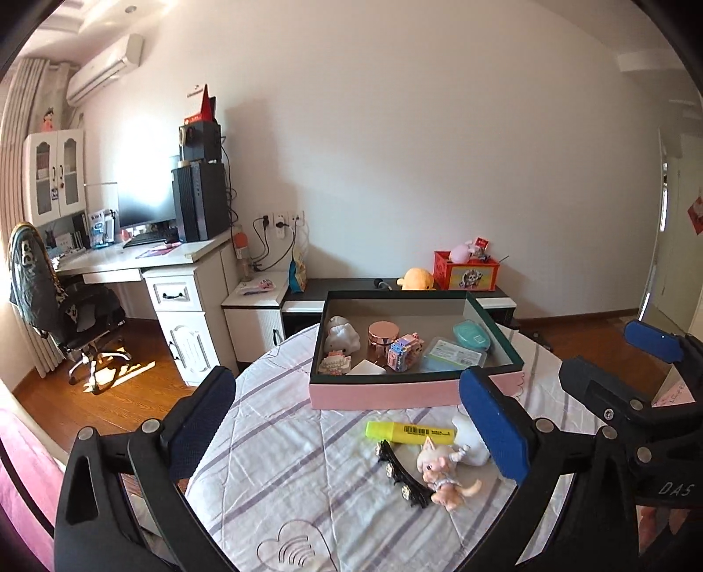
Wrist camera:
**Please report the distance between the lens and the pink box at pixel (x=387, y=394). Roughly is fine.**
It's about 0.31 meters away.

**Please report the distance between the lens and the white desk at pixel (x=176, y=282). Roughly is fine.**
It's about 0.98 meters away.

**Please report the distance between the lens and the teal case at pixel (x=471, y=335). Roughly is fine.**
It's about 0.40 meters away.

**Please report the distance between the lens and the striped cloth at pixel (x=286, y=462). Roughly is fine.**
It's about 0.24 meters away.

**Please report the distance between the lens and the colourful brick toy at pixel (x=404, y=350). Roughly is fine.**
It's about 0.36 meters away.

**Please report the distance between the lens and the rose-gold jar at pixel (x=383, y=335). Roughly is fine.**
It's about 0.38 meters away.

